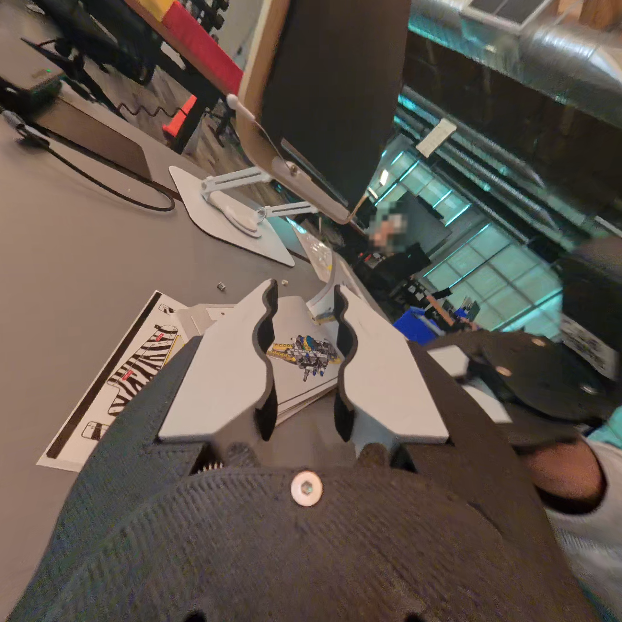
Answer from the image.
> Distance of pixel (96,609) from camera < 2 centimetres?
Nope.
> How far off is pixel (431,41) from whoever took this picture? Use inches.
156.9 inches, roughly.
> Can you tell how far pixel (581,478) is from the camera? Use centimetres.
The camera is 18.5 centimetres from pixel (581,478).
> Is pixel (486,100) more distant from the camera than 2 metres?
Yep.
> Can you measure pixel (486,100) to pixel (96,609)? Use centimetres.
Best guess: 582.0 centimetres.
